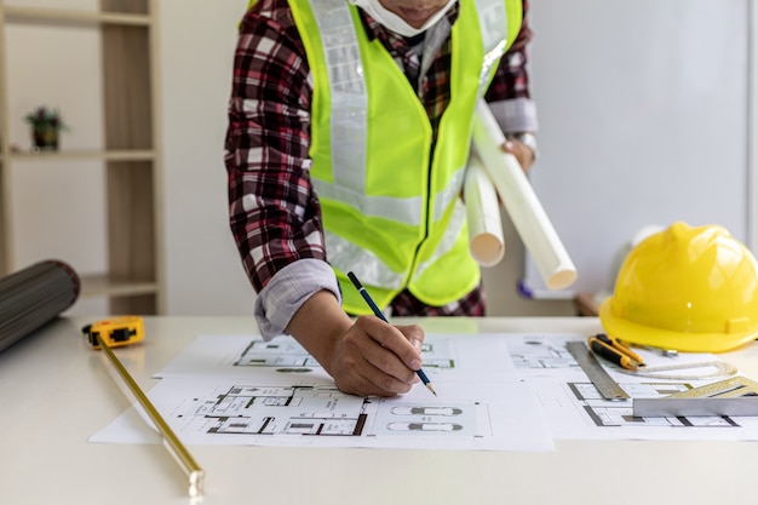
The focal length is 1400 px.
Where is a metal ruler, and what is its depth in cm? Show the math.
Pixel: (596, 372)
Edges: (569, 342), (620, 399)
Size in the image = sqrt((620 - 569)**2 + (399 - 342)**2) = 76 px
True size ~ 8.2 cm
Distance from the camera = focal length * true size / size in the image = 1400 * 8.2 / 76 = 151.1 cm
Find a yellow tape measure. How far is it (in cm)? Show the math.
Pixel: (115, 331)
Edges: (82, 332), (144, 328)
Size in the image = sqrt((144 - 82)**2 + (332 - 328)**2) = 62 px
True size ~ 7.3 cm
Distance from the camera = focal length * true size / size in the image = 1400 * 7.3 / 62 = 164.8 cm
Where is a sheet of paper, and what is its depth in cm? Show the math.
Pixel: (345, 417)
Edges: (95, 435), (545, 424)
Size in the image = sqrt((545 - 95)**2 + (435 - 424)**2) = 450 px
True size ~ 44.0 cm
Distance from the camera = focal length * true size / size in the image = 1400 * 44.0 / 450 = 136.9 cm
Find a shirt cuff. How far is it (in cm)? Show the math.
Pixel: (292, 293)
Edges: (257, 322), (327, 263)
Size in the image = sqrt((327 - 257)**2 + (322 - 263)**2) = 92 px
True size ~ 10.0 cm
Distance from the camera = focal length * true size / size in the image = 1400 * 10.0 / 92 = 152.2 cm
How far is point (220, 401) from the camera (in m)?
1.418
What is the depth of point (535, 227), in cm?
169.8
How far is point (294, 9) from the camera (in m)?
1.638
